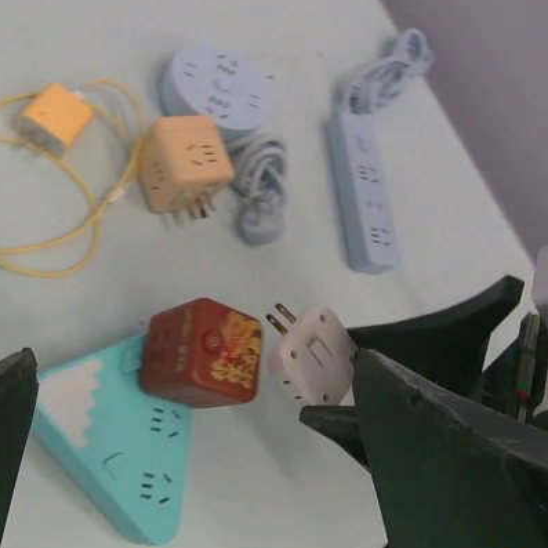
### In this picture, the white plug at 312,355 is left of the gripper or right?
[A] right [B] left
[A] right

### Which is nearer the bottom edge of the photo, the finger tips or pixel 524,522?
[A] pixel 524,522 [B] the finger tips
[A] pixel 524,522

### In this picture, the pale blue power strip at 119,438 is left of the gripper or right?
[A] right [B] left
[B] left

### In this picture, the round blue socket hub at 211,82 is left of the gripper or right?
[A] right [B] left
[A] right

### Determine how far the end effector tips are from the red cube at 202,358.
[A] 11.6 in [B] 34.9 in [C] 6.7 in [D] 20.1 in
[C] 6.7 in

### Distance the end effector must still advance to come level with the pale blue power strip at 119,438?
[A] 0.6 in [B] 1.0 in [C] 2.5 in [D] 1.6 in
[C] 2.5 in

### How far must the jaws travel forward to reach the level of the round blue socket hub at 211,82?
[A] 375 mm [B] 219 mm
[A] 375 mm

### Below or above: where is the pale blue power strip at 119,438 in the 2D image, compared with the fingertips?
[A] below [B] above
[A] below

